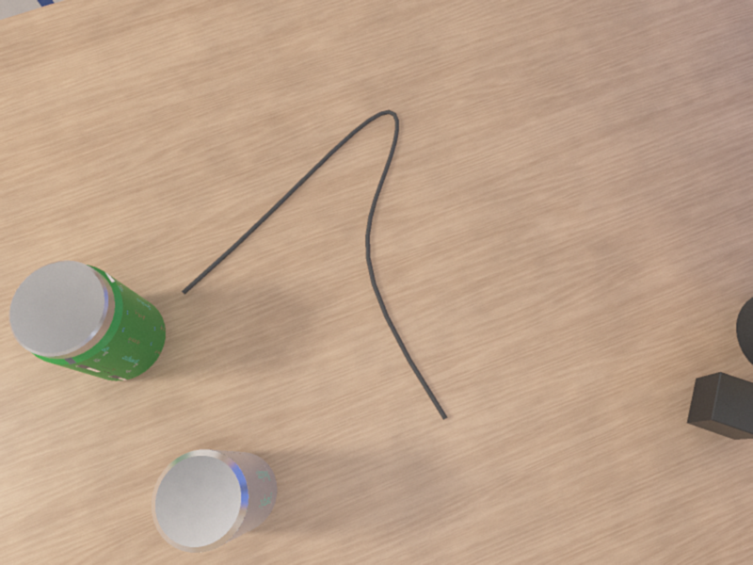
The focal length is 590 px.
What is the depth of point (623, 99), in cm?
62.2
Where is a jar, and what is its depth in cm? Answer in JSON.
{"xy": [86, 321], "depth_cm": 43.3}
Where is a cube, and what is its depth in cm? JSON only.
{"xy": [723, 406], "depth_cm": 48.6}
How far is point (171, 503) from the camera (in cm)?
39.4
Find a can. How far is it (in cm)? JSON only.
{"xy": [212, 498], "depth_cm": 39.5}
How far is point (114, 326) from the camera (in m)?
0.45
